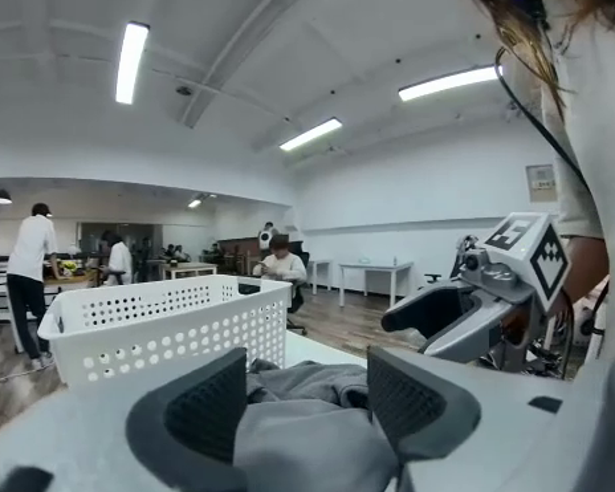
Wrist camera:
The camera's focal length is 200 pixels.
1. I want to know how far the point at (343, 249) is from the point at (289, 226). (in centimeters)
About 172.0 centimeters.
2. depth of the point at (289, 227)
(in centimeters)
549.4 centimeters, roughly.
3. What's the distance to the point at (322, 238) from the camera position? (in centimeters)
About 495.1 centimeters.
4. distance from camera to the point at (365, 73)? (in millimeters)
I'd say 2292 millimeters.
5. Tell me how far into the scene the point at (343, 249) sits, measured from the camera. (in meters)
Somewhere near 4.588 meters.
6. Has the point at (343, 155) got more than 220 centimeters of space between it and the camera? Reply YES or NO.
YES
